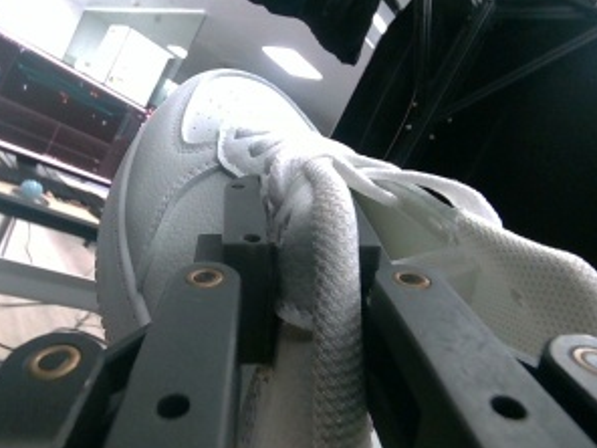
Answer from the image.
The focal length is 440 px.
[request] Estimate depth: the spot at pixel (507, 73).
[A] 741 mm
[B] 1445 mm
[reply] [B]
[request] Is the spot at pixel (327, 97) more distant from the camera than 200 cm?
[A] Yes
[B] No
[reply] [A]
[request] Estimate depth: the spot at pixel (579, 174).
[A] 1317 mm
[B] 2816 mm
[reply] [A]
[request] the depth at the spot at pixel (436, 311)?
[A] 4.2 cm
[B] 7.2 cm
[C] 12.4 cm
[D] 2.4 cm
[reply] [B]
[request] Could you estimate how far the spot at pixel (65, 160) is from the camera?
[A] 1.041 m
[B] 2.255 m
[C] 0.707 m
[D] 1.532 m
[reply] [D]
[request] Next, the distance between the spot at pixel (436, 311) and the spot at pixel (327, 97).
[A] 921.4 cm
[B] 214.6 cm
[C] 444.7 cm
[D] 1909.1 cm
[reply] [C]
